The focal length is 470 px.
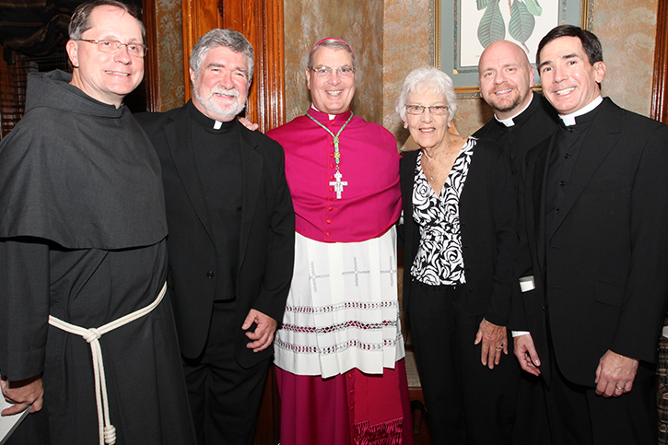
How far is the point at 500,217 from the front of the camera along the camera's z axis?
2.05 m

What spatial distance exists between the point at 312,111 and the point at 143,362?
141 centimetres

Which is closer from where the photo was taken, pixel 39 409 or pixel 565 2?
pixel 39 409

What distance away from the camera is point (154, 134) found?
74.8 inches

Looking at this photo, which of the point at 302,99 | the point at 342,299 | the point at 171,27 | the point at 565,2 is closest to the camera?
the point at 342,299

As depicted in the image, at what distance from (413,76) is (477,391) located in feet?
4.76

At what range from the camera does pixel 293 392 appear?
2.29 meters

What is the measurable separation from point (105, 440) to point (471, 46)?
3708 millimetres

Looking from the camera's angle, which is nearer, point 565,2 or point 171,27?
point 565,2

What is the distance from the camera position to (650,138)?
63.4 inches

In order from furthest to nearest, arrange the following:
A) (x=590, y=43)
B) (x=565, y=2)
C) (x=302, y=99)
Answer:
1. (x=565, y=2)
2. (x=302, y=99)
3. (x=590, y=43)

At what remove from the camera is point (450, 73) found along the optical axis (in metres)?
4.00

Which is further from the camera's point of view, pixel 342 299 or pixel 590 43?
pixel 342 299

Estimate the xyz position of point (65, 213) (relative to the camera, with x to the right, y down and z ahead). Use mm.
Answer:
(-798, -27, 1414)

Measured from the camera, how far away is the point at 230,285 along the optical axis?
1.95 meters

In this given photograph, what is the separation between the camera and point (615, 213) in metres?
1.67

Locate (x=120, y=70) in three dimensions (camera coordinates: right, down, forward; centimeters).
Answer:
(-70, -50, 155)

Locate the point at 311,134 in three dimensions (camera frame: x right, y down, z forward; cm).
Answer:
(-11, -43, 232)

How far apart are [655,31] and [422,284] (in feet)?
9.36

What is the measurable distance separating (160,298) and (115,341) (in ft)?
0.70

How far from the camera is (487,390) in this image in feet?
6.87

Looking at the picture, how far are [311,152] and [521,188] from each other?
0.97 meters

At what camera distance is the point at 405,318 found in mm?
3629
